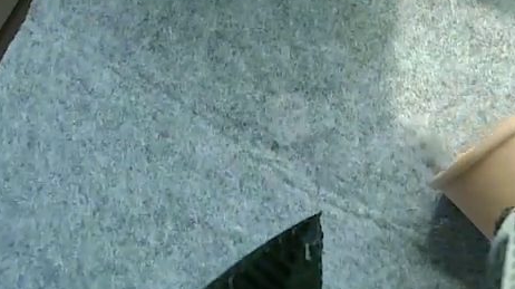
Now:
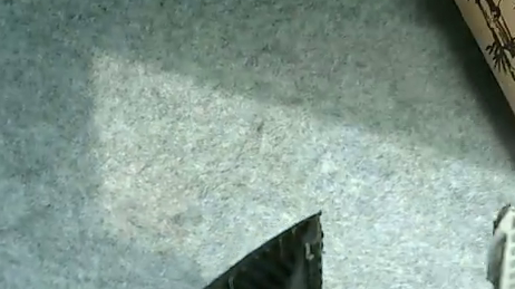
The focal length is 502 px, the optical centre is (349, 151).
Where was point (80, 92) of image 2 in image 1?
[380, 14]
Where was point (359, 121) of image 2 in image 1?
out of view
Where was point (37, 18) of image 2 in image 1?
out of view
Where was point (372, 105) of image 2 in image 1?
out of view
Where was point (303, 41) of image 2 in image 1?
out of view
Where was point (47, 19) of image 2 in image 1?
out of view
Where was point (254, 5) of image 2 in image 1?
out of view
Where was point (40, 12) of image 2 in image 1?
out of view
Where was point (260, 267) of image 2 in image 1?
on the gripper
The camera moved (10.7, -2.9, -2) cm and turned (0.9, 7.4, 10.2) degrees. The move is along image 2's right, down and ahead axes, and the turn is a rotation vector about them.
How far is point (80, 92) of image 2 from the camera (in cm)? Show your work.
In image 1: (380, 14)
Lens distortion: small
Corrected for the turn = (380, 14) rotated by (-0.9, -7.4, -10.2) degrees = (291, 24)
Parallax in x = 291 − 80 = 211 px
Pixels from centre = 291 − 349 = -58 px
Depth = (focal length × move right − pixels from centre × move ahead) ÷ parallax = (502 × 10.7 − (-58) × (-2)) ÷ 211 = (5371.4 − 116) ÷ 211 = 5255.4 ÷ 211 = 24.9 cm
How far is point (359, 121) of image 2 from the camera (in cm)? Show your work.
In image 1: out of view, so can't triangulate
Depth by eye ≈ 23.1 cm
